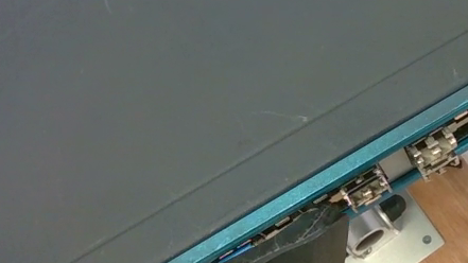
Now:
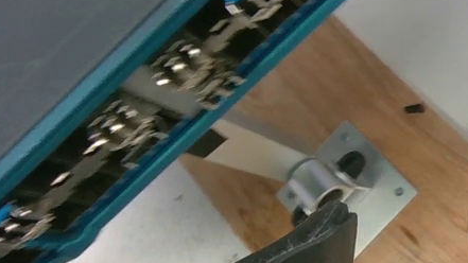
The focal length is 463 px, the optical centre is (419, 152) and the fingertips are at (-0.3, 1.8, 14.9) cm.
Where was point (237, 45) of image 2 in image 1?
[463, 131]
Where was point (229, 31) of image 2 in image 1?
[466, 120]
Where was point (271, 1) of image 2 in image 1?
out of view
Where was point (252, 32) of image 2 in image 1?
out of view
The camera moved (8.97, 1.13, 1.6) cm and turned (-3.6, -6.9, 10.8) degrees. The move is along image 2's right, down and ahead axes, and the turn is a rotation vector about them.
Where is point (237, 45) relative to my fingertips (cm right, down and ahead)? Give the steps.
Same point in image 1: (463, 131)
Lens distortion: small
With the camera's turn undone = (463, 131) rotated by (3.6, 6.9, -10.8) degrees = (513, 88)
Disparity in x = 513 - 237 = 276 px
Pixels from centre = 513 - 419 = 94 px
Depth = (focal length * move right - pixels from centre * move ahead) / disparity = (463 * 8.97 - 94 * 1.6) / 276 = (4153.11 - 150.4) / 276 = 4002.71 / 276 = 14.5 cm
Right of the camera = (x - centre x) * depth / focal length = (237 - 419) * 14.5 / 463 = -5.7 cm
Down from the camera = (y - centre y) * depth / focal length = (45 - 152) * 14.5 / 463 = -3.4 cm
From the fingertips = (right, down, depth) - fingertips = (-5.7, -3.4, 14.5) - (-0.3, 1.8, 14.9) = (-5.4, -5.2, -0.4) cm
Between the fingers? no
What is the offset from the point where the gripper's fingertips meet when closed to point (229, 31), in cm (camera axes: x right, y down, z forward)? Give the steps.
Same point in image 1: (466, 120)
Lens distortion: small
With the camera's turn undone = (466, 120) rotated by (3.6, 6.9, -10.8) degrees = (514, 76)
Disparity in x = 514 - 229 = 285 px
Pixels from centre = 514 - 419 = 95 px
Depth = (focal length * move right - pixels from centre * move ahead) / disparity = (463 * 8.97 - 95 * 1.6) / 285 = (4153.11 - 152) / 285 = 4001.11 / 285 = 14.0 cm
Right of the camera = (x - centre x) * depth / focal length = (229 - 419) * 14.0 / 463 = -5.7 cm
Down from the camera = (y - centre y) * depth / focal length = (31 - 152) * 14.0 / 463 = -3.7 cm
From the fingertips = (right, down, depth) - fingertips = (-5.7, -3.7, 14.0) - (-0.3, 1.8, 14.9) = (-5.4, -5.5, -0.9) cm
Between the fingers? no
